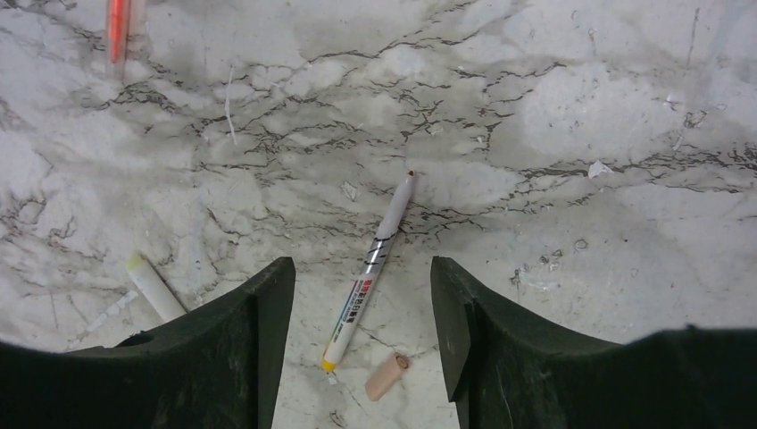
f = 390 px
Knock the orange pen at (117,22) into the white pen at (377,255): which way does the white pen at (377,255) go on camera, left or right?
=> Right
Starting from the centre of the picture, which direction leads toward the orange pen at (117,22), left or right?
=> Left
